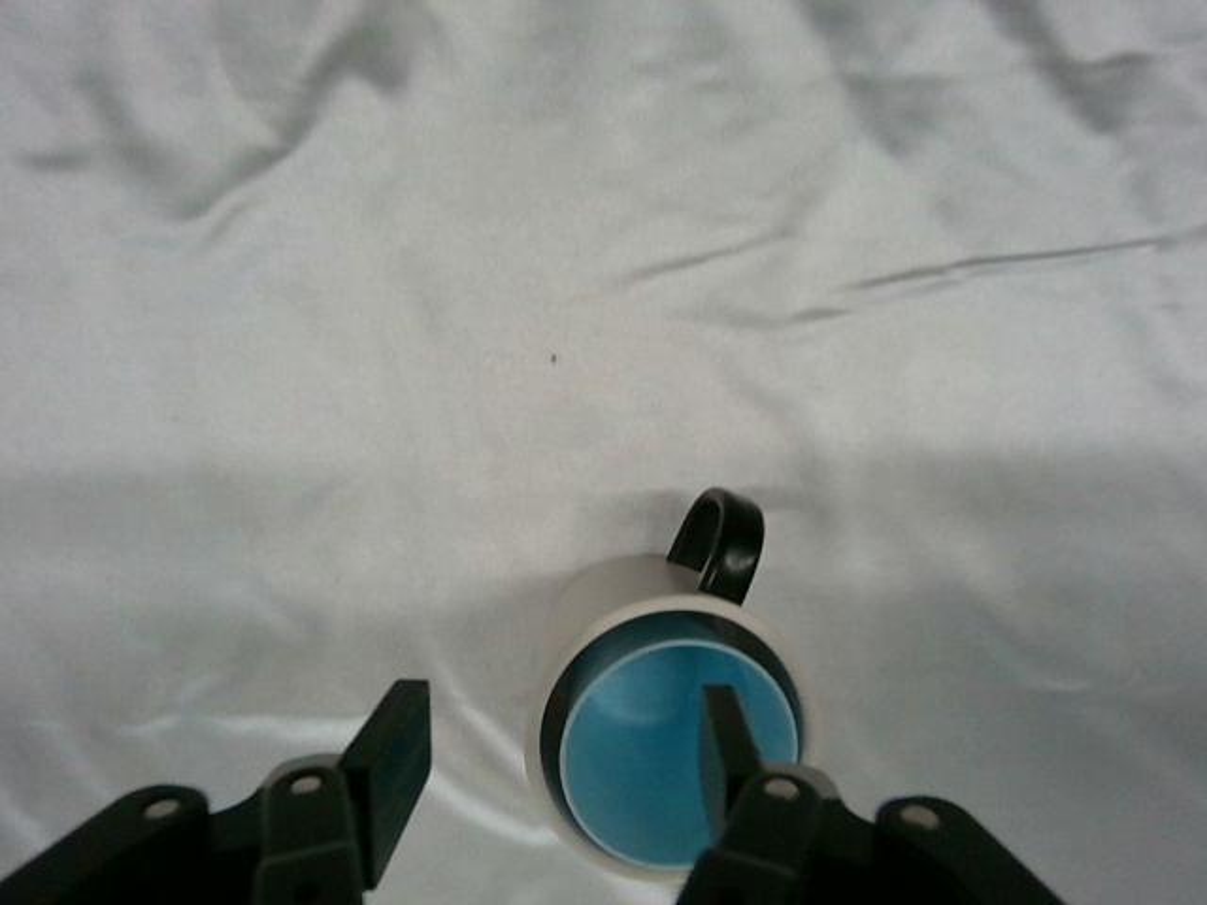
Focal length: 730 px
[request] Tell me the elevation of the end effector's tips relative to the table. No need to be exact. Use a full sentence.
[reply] The tool tip's height over the table is 0.14 metres.
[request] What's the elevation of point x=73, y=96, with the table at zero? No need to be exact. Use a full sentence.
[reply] Point x=73, y=96 is 0.00 metres above the table.
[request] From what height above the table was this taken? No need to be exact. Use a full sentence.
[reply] The lens's height over the table is 0.30 metres.
